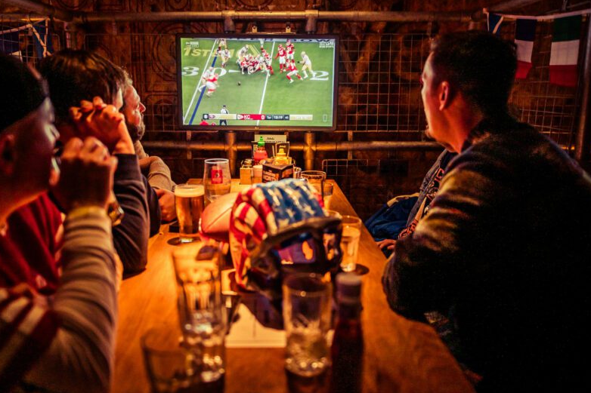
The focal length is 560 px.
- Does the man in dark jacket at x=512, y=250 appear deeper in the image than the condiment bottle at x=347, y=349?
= Yes
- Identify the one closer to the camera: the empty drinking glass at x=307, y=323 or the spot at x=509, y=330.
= empty drinking glass at x=307, y=323
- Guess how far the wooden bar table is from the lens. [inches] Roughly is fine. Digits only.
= 33
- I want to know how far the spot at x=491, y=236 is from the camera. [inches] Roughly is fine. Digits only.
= 43
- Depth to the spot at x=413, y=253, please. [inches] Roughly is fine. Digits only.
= 42
